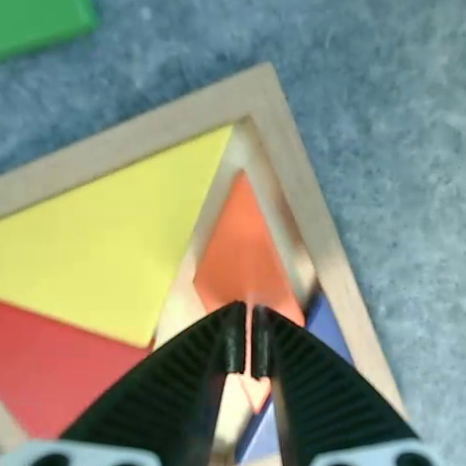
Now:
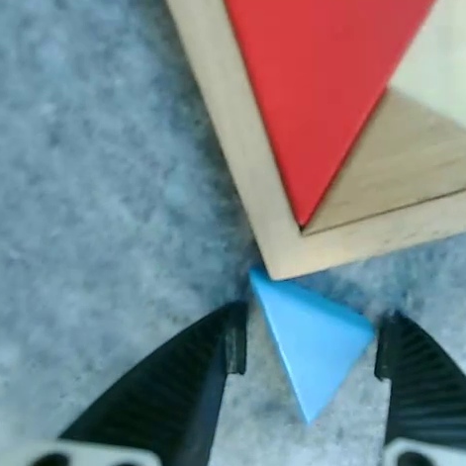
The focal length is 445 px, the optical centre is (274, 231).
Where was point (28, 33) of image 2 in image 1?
out of view
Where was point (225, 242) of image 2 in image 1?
out of view
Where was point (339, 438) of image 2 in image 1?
out of view
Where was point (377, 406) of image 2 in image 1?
out of view
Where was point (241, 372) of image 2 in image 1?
on the gripper
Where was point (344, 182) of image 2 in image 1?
out of view
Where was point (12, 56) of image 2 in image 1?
out of view
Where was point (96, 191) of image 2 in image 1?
out of view
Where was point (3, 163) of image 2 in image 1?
out of view
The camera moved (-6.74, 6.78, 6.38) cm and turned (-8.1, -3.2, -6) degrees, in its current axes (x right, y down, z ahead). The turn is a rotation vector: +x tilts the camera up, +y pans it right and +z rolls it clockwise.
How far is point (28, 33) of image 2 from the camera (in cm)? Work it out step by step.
Same point in image 1: out of view, so can't triangulate
Depth by eye: about 9.0 cm
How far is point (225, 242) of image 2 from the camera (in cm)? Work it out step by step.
Same point in image 1: out of view, so can't triangulate
Depth by eye: about 10.9 cm
